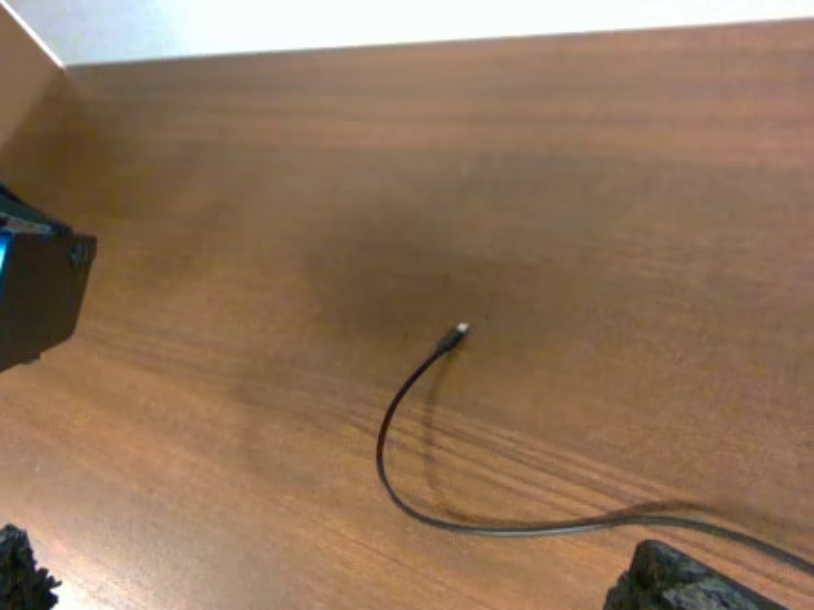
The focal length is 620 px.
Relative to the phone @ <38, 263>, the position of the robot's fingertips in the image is lower.
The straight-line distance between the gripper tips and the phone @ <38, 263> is 28.1 centimeters.
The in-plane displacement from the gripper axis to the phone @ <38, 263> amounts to 15.5 centimeters left and 2.5 centimeters down.
